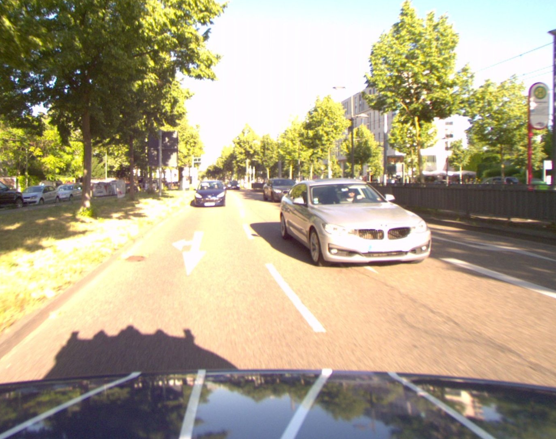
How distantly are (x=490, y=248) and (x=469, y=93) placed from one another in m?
6.86

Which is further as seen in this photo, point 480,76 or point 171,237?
point 480,76

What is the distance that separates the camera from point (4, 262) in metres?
6.22

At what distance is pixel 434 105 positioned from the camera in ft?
49.0

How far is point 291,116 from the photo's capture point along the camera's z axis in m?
33.1

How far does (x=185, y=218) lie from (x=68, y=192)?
1617 centimetres

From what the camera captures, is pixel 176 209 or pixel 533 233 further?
pixel 176 209

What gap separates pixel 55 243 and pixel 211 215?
8.76m

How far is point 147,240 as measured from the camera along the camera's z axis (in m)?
10.3

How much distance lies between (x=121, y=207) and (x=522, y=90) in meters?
26.2

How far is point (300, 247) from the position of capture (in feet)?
26.4

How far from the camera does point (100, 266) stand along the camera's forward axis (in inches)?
252

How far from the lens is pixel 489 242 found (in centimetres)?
995

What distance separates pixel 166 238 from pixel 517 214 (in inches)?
357

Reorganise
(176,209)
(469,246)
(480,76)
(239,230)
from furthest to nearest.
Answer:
(176,209) → (480,76) → (239,230) → (469,246)

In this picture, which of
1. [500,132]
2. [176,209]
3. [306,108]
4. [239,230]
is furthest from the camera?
[500,132]

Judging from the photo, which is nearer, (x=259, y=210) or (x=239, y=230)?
(x=239, y=230)

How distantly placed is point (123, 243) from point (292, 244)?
420 centimetres

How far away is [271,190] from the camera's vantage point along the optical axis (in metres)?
24.6

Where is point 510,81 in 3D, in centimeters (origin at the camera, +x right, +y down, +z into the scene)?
(1442, -905, 2689)

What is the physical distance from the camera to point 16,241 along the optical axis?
8.11 meters

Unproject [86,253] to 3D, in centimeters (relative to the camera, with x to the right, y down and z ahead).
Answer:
(-398, 73, 707)

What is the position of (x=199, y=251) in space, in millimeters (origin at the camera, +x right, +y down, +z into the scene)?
(-1930, 760, 8615)
